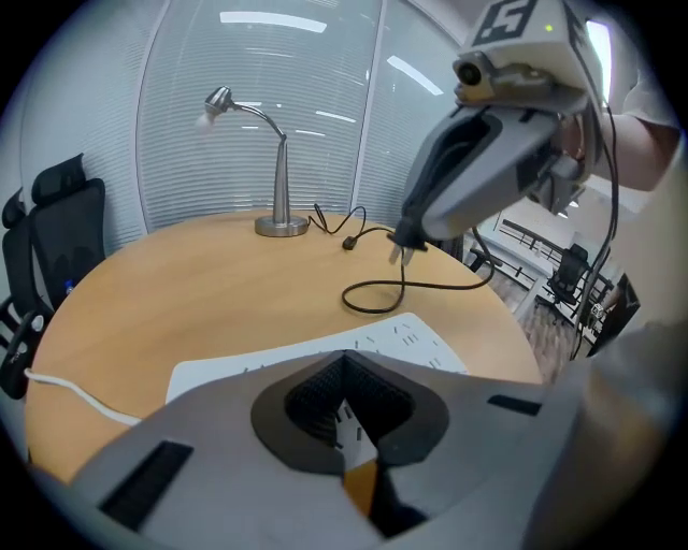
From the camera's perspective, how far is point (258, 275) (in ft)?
0.769

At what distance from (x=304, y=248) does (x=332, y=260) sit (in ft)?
0.254

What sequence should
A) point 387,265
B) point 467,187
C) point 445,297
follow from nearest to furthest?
1. point 467,187
2. point 445,297
3. point 387,265

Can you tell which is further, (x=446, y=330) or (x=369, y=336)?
(x=446, y=330)

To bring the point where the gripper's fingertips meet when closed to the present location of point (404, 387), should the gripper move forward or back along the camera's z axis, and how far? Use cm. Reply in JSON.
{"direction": "back", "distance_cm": 5.4}

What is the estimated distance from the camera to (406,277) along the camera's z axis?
29.4 cm

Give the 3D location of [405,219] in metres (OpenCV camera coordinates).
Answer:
(0.038, -0.032, 0.092)

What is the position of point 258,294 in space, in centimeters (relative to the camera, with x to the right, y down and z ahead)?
(-11.1, 2.9, 19.6)

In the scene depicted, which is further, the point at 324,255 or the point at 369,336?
the point at 324,255

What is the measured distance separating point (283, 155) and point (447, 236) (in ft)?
1.402

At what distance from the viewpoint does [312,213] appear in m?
0.718

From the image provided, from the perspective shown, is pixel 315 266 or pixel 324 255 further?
pixel 324 255

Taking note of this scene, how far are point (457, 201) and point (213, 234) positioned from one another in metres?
0.510

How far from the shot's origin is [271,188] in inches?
26.16

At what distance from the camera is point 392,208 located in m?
1.023

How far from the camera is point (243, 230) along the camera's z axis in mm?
409

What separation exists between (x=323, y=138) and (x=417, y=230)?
833 millimetres

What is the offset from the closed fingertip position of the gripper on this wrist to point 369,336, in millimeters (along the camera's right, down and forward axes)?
(14, 1, 20)

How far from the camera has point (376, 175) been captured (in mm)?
846

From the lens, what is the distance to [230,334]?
0.138 m

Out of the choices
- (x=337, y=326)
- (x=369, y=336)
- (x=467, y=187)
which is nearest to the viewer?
(x=467, y=187)

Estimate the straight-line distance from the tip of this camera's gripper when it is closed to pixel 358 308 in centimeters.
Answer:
8.1

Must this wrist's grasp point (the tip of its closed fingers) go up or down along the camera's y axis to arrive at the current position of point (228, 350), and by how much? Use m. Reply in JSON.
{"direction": "down", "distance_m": 0.019}

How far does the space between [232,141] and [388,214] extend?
951mm

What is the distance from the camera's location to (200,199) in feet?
1.764

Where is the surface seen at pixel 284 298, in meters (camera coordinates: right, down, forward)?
(-0.076, 0.033, 0.199)

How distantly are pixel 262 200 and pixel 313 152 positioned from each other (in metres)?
0.330
